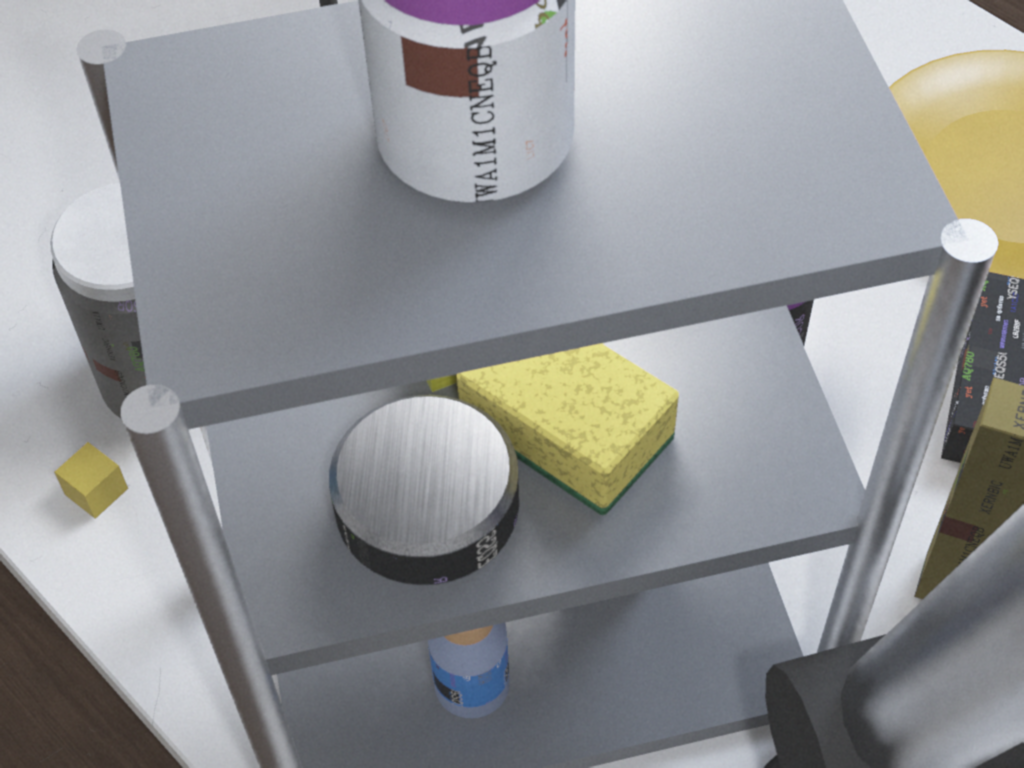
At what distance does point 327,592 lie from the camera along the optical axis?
0.73m

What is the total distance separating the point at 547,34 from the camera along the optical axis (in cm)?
53.7

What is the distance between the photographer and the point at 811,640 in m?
0.95

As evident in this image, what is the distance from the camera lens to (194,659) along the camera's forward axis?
0.95 metres

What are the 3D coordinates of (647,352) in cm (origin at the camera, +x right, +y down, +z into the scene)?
(6.7, -1.6, 80.1)

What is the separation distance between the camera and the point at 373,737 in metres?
0.90

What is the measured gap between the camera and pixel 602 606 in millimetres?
944

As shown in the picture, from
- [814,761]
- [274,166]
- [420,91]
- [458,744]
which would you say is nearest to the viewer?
[420,91]

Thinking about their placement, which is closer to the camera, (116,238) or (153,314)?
(153,314)

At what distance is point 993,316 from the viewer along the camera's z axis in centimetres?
102.9

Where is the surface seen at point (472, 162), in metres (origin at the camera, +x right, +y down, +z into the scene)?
(-0.014, -0.078, 0.571)

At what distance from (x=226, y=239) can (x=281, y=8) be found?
0.72 meters

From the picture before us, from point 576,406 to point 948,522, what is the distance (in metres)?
0.27

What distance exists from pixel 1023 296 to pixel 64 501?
62.0 cm

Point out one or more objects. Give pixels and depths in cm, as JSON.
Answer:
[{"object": "block", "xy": [91, 480], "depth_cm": 98.7}, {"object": "can", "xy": [425, 489], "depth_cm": 71.8}]

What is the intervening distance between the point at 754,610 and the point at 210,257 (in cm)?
46.9

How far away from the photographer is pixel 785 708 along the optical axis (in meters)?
0.74
